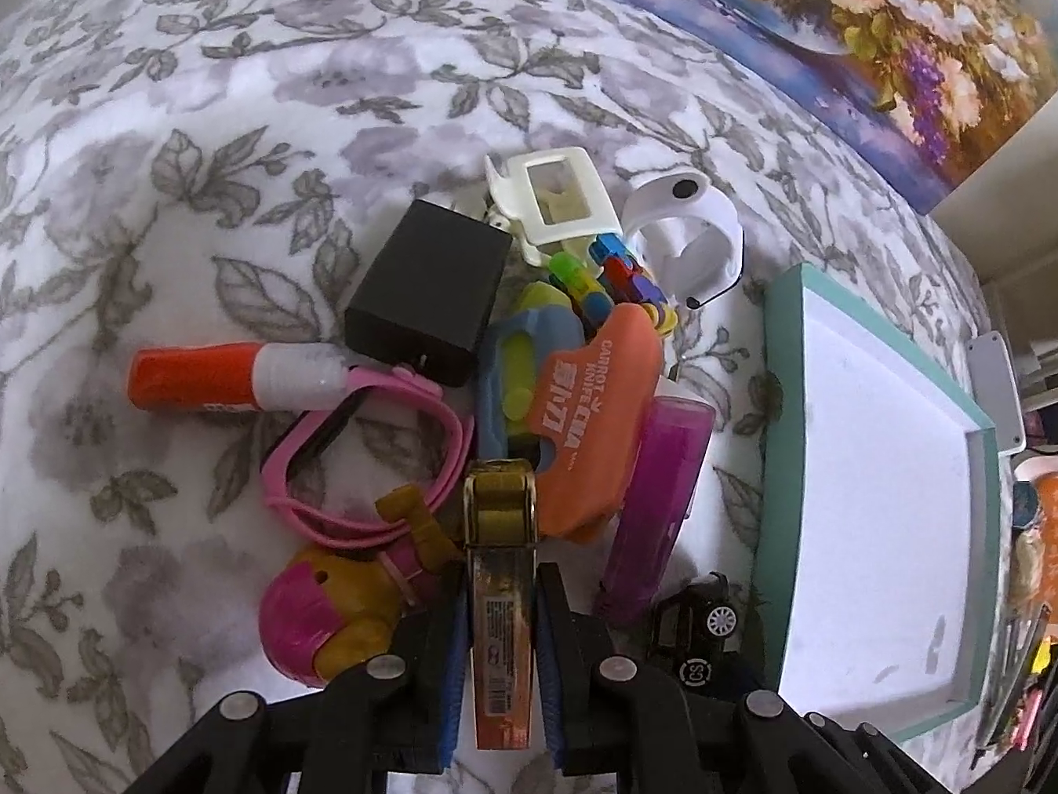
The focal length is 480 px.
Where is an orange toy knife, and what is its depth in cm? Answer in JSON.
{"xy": [589, 414], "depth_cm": 12.4}
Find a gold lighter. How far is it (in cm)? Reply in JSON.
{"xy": [500, 571], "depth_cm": 10.2}
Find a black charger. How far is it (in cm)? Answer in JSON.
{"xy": [428, 289], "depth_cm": 13.7}
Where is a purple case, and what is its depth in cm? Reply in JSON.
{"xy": [656, 493], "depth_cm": 13.1}
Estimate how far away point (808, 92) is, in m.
0.27
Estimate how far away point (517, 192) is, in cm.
15.8
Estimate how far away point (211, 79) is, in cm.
15.4
